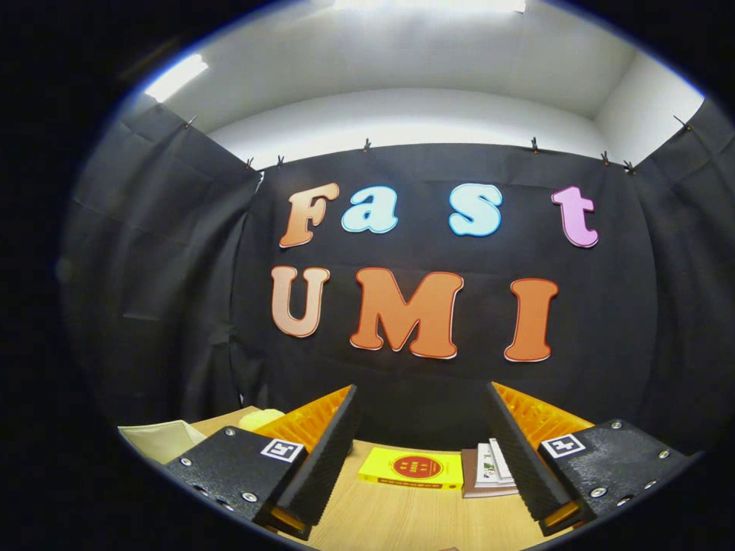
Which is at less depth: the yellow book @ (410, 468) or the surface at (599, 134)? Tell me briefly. The yellow book @ (410, 468) is the nearer one.
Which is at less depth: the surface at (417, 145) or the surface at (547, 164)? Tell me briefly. The surface at (547, 164) is the nearer one.
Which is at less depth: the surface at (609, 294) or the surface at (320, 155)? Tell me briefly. The surface at (609, 294) is the nearer one.
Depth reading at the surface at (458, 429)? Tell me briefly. The camera is 0.595 m from the surface at (458, 429).
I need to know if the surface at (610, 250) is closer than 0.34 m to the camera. No.
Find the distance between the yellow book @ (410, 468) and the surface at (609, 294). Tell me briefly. About 0.837 m apart.
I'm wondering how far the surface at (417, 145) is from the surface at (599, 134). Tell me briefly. Roughly 1.011 m.
